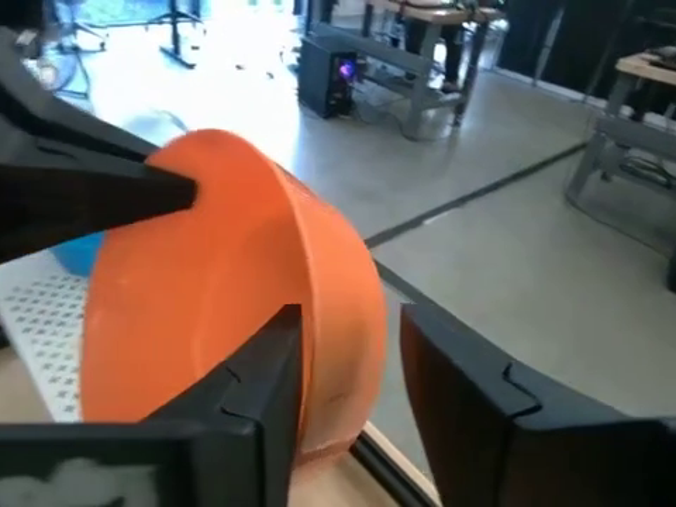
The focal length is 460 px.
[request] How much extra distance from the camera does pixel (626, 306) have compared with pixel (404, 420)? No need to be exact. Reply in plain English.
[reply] The difference in camera distance, pixel (626, 306) minus pixel (404, 420), is 64cm.
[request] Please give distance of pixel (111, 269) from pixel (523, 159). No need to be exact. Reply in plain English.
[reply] Taking depth into account, pixel (111, 269) and pixel (523, 159) are 349cm apart.
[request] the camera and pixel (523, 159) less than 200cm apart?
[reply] No.
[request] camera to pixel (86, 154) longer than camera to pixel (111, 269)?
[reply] No.
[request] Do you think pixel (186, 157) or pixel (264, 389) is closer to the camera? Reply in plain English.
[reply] Comparing pixel (186, 157) and pixel (264, 389), the smaller distance from the camera belongs to pixel (264, 389).
